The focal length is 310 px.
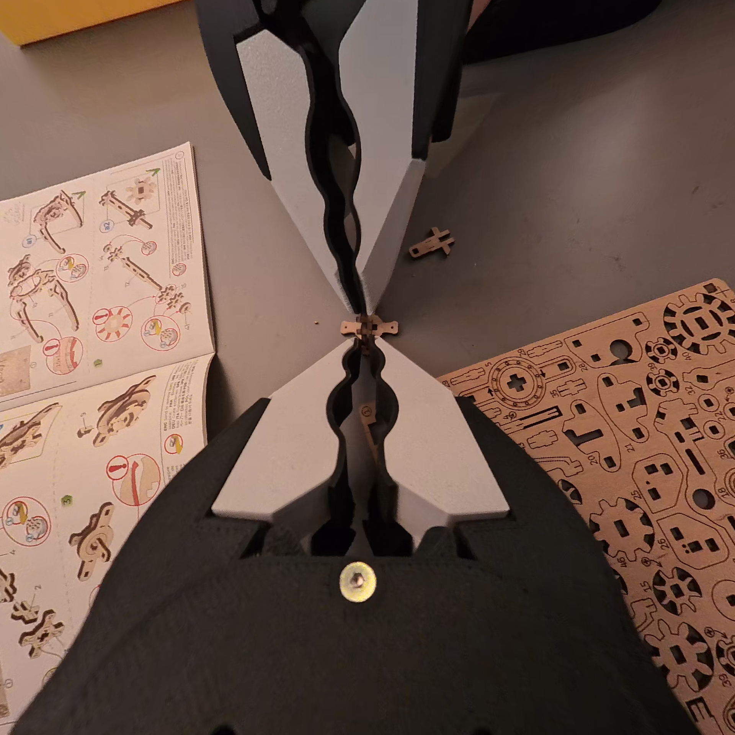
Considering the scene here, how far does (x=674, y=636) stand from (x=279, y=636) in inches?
6.04

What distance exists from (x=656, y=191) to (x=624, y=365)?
3.93 inches

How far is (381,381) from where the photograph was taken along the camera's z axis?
4.13 inches

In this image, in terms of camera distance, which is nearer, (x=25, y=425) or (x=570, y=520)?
(x=570, y=520)

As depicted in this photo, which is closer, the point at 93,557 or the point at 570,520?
the point at 570,520

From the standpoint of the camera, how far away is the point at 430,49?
9.0cm

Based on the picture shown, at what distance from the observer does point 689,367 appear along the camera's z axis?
0.14m

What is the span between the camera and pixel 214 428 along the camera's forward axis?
15.5 centimetres

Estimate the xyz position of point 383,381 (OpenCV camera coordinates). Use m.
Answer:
(0.005, 0.005, 0.103)

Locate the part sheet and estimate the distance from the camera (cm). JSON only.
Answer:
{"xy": [616, 457], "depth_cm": 13.0}

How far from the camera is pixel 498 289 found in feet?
0.52

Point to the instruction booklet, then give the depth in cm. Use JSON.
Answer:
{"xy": [99, 358], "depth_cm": 17.0}

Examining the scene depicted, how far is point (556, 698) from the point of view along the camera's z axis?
0.04 metres

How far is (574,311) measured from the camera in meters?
0.15

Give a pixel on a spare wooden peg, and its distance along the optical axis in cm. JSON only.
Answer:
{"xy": [432, 243], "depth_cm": 16.5}

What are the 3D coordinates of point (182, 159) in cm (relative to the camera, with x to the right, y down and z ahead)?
(-12.2, -13.7, 20.3)

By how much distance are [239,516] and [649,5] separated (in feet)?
1.11

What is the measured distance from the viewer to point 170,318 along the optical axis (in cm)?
17.1

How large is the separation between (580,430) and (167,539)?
0.15m

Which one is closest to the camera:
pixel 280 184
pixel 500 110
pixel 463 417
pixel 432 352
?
pixel 463 417
